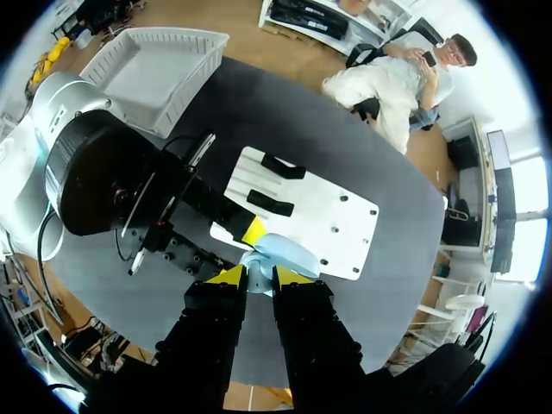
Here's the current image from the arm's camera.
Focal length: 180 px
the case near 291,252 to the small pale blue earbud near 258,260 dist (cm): 2.2
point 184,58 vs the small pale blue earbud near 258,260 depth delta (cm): 18.0
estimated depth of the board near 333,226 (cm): 31.1
